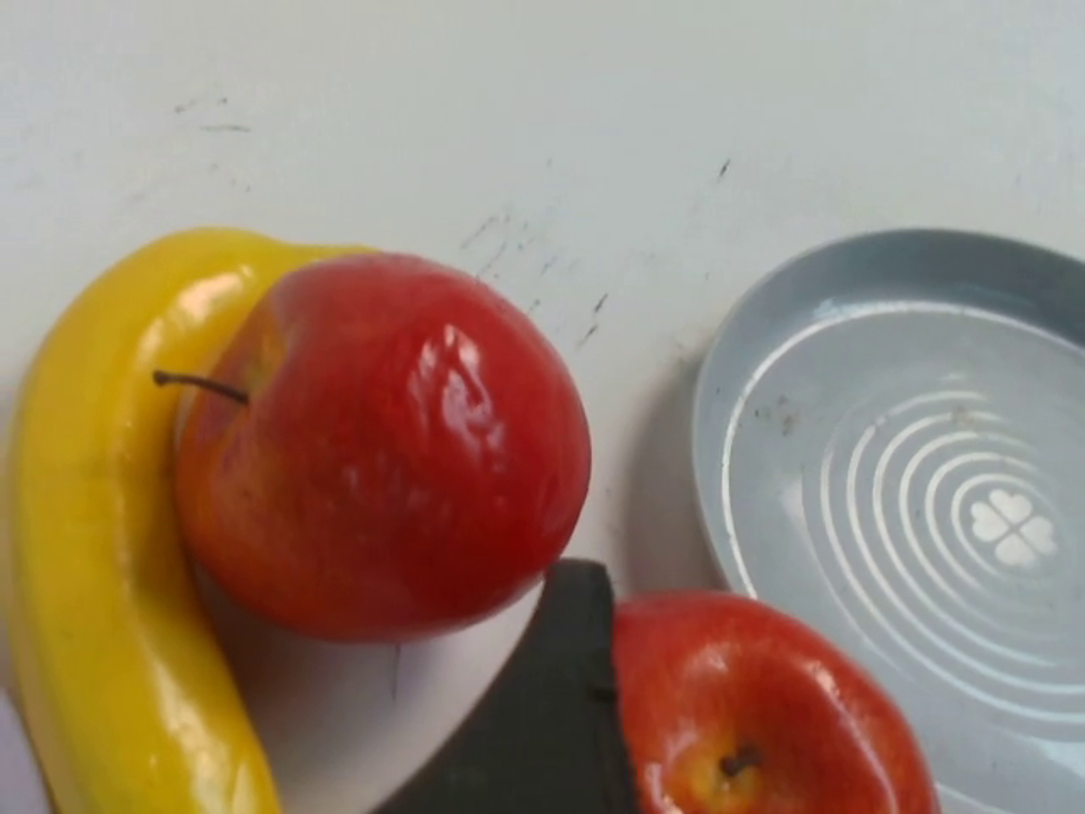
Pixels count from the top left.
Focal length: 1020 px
**If the apple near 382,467 were nudged slightly to the right in the image, would the gap between it and the banana in the photo shrink?**
no

**If a marble started at the grey-blue plate near 890,411 and rolled straight toward the left edge of the photo, would it cross the photo's centre line?**
yes

**Poking the apple so it drifts away from the banana: left or right side, as the camera sees it?**
left

**To fix the centring error on the grey-blue plate near 890,411, should the camera be rotated left or right?**
right

**Zoomed in at the bottom of this image and scrolling up, which of the apple or the banana comes into view first?**
the banana

